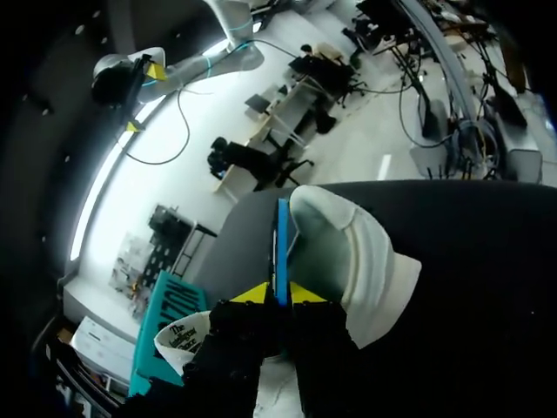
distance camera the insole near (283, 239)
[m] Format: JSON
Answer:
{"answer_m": 0.11}
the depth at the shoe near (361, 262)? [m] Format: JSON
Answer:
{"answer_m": 0.11}
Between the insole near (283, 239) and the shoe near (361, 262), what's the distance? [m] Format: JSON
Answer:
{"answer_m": 0.05}
